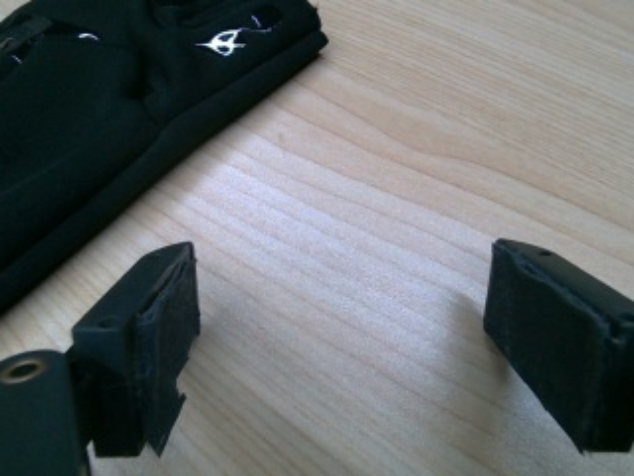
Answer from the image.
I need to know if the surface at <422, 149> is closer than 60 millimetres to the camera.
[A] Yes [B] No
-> B
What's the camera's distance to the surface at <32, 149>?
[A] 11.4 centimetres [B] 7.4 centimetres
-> A
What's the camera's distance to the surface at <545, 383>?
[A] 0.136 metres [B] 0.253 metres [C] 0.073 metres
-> C
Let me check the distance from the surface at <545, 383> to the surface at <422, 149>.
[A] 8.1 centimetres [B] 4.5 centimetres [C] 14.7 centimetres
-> A
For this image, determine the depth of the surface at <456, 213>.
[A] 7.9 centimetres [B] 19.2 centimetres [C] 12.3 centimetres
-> C
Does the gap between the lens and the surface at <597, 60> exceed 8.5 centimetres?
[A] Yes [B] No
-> A
